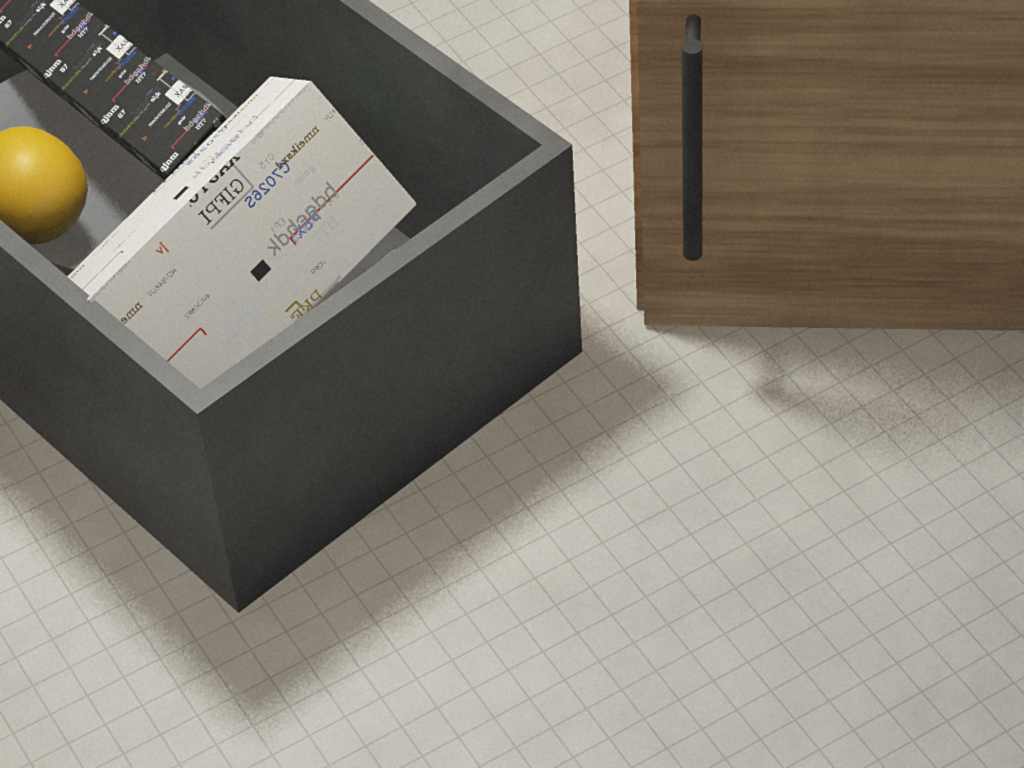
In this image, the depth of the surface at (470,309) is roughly 1.58 m.
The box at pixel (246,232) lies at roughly 1.54 m from the camera.
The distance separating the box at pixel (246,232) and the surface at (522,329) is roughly 0.18 m.
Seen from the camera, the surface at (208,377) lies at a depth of 1.54 m.
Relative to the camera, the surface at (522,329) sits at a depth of 1.63 m.
